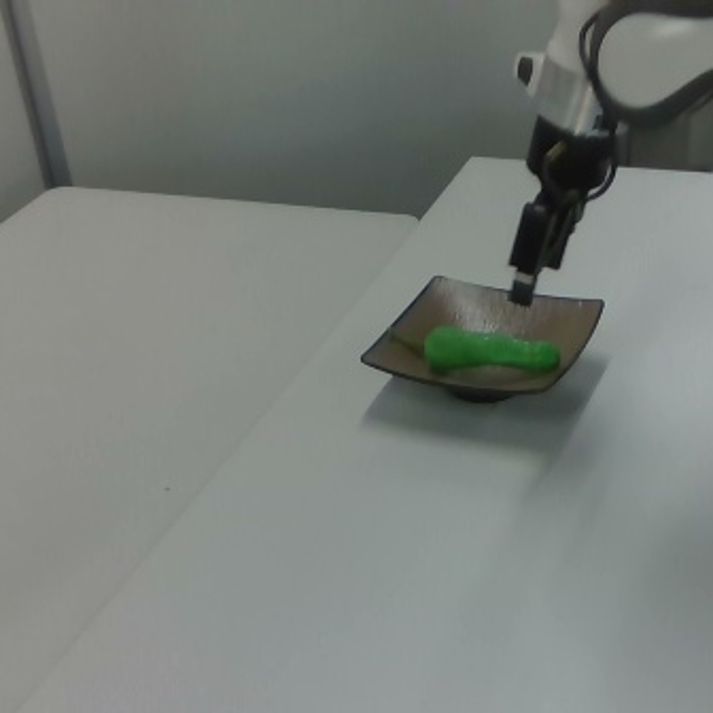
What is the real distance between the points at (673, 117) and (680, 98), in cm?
1.9
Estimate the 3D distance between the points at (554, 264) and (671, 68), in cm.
34.5
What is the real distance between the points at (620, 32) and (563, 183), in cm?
20.1
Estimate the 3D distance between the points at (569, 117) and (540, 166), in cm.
5.8
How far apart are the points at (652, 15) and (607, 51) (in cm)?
4.1
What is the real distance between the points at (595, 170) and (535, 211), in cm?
6.5
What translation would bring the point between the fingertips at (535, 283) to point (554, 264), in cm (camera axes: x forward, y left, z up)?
3.0, -2.2, 2.4
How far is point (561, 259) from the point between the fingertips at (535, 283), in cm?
4.6
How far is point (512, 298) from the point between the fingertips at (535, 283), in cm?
5.4
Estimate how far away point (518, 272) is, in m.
1.20
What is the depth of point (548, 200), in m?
1.17
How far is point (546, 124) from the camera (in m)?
1.15
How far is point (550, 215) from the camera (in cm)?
114.3
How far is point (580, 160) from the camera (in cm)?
113.9
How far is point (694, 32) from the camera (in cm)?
94.1
